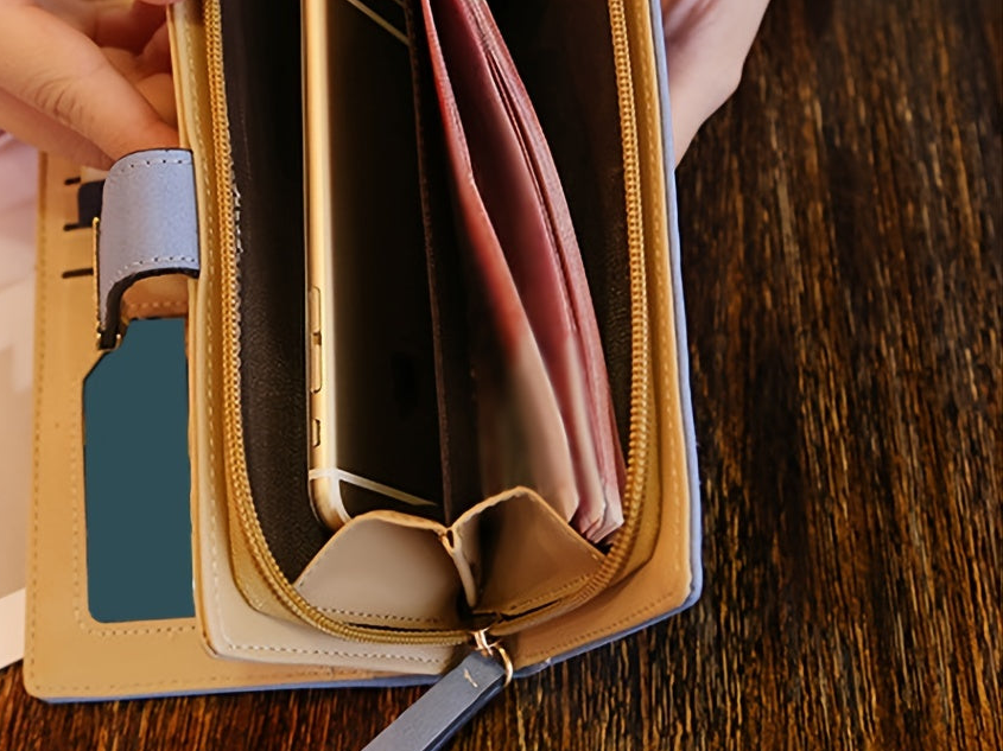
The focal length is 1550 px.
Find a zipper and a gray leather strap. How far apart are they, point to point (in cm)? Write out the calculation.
Zipper: pixel (228, 288), depth ≈ 34.7 cm
Gray leather strap: pixel (144, 228), depth ≈ 34.5 cm
Gap across the image ≈ 2.3 cm
Depth gap = 34.7 − 34.5 = 0.2 cm
Distance = √(gap across the image² + depth gap²) = √(2.3² + 0.2²) = 2.3 cm
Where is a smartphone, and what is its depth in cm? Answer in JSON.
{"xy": [363, 258], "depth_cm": 37.0}
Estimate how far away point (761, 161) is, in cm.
45.4
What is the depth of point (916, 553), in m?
0.395
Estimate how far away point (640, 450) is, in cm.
32.1
